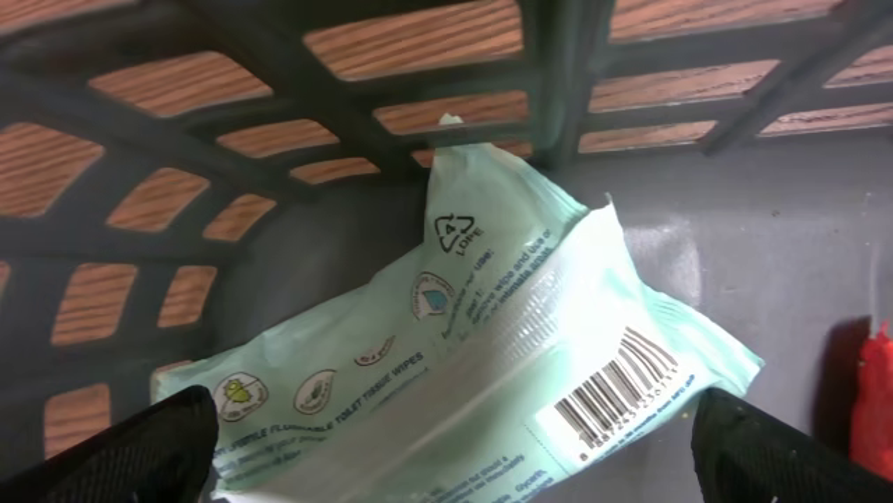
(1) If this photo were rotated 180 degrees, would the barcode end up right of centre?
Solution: no
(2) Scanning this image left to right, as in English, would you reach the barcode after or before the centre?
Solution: after
